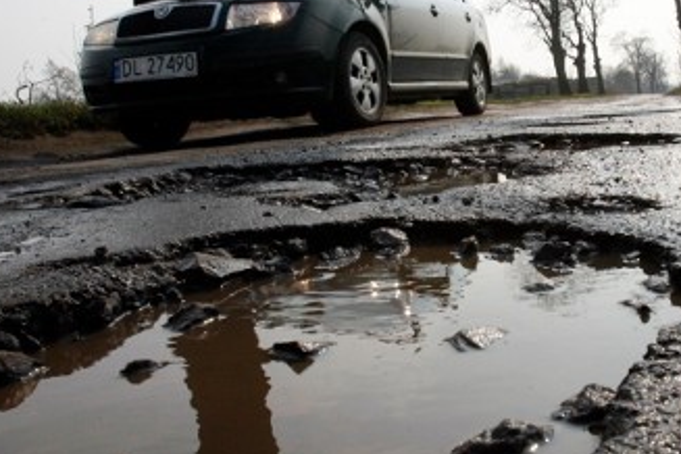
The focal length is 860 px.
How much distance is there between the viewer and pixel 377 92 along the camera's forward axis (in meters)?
6.36

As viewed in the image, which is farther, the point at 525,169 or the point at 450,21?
the point at 450,21

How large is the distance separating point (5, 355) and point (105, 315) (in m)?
0.29

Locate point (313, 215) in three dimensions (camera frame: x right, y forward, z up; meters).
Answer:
(-0.08, 2.78, 0.04)

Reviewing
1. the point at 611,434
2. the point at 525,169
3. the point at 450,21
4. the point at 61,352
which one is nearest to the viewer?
the point at 611,434

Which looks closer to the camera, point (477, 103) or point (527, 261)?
point (527, 261)

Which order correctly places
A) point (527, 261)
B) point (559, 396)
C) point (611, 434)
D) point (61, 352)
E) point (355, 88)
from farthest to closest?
point (355, 88)
point (527, 261)
point (61, 352)
point (559, 396)
point (611, 434)

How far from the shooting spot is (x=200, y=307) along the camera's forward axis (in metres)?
1.98

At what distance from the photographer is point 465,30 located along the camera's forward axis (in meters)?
8.08

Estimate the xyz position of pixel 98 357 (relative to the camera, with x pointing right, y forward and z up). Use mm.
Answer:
(-468, 1792, -256)

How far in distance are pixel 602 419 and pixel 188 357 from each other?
84 cm

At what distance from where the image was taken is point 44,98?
9.38 m

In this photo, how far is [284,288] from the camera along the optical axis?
216 cm

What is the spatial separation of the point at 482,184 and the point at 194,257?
1.33 metres

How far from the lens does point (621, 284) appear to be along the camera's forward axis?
1.88 m

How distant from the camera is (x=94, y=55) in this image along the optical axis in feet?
19.1

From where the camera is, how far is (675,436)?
1018mm

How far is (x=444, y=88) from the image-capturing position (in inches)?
300

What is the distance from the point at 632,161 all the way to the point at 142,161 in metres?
2.67

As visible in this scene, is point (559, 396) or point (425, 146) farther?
point (425, 146)

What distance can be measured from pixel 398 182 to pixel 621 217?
1.28m

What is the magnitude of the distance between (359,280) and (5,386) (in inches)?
32.3

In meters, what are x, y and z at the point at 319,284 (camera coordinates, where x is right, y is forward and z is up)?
(-0.05, 2.16, -0.14)
